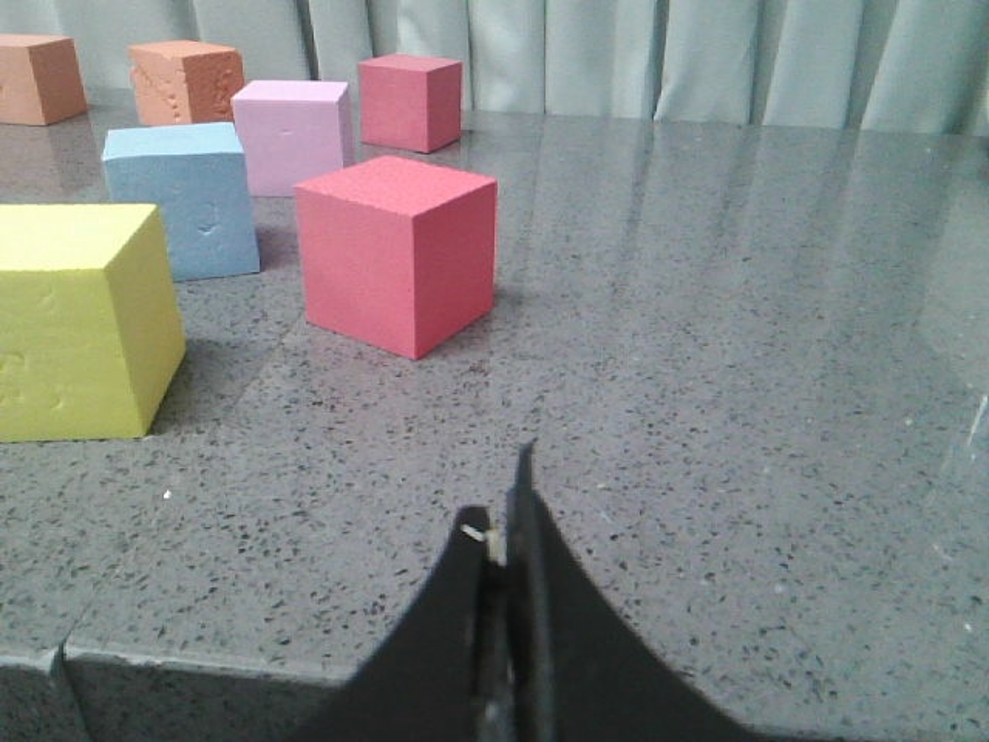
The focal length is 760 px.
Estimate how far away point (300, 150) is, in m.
0.472
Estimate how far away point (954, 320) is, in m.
0.359
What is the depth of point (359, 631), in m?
0.191
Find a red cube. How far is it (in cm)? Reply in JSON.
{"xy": [396, 232], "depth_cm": 28.6}
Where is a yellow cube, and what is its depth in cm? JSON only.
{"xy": [90, 323], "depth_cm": 23.6}
